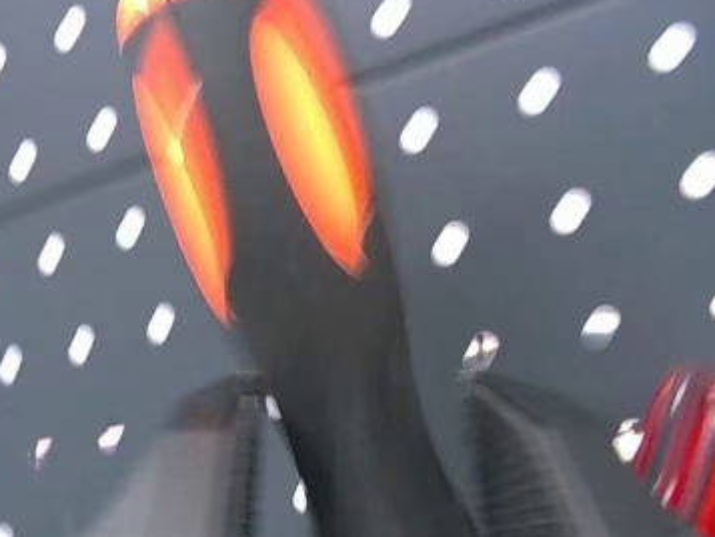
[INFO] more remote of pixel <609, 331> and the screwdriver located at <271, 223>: Pixel <609, 331>.
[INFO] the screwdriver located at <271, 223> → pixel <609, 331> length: 10 cm.
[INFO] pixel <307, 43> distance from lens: 9 cm.
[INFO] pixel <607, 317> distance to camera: 17 cm.
